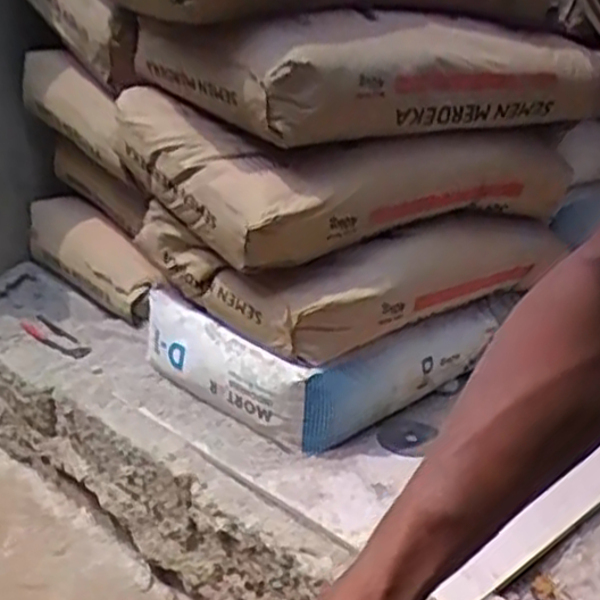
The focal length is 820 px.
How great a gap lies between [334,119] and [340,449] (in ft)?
1.31

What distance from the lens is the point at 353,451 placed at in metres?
1.01

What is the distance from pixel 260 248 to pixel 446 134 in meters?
0.30

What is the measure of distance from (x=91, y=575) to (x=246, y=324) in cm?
43.2

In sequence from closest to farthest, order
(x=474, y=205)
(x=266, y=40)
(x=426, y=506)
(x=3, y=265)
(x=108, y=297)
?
(x=426, y=506)
(x=266, y=40)
(x=474, y=205)
(x=108, y=297)
(x=3, y=265)

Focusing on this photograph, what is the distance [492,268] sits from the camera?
114.4cm

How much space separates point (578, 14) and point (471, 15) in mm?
283

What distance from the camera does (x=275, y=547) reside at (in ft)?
2.93

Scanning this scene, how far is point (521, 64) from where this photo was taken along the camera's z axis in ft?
3.61

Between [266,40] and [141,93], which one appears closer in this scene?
[266,40]

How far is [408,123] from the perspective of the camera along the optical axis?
0.99 m

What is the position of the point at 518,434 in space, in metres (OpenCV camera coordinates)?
(0.114, 0.070, 0.423)

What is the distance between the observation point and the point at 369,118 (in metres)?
0.96

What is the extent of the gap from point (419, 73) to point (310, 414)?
16.99 inches

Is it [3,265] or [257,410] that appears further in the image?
[3,265]

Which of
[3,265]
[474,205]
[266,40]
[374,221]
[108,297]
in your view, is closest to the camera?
[266,40]

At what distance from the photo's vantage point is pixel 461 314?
3.767 feet

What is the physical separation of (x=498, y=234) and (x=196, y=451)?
505 millimetres

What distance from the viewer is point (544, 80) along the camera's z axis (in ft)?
3.68

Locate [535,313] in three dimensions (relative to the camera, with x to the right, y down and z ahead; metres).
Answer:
(0.127, 0.007, 0.436)

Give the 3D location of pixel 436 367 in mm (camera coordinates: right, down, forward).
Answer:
(187, 92, 1115)

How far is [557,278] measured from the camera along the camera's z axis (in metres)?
0.43

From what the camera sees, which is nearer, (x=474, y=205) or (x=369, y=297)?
(x=369, y=297)
